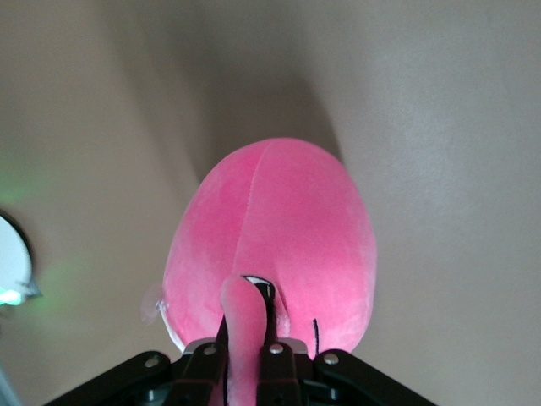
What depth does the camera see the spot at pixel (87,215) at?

~45.6 cm

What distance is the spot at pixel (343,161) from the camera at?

~34.7 cm

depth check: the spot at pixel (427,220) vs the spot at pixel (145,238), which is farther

the spot at pixel (145,238)

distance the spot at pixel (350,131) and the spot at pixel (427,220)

~12.4 cm

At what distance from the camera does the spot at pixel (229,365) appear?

~12.5 cm

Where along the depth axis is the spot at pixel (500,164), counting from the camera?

~31.1 cm

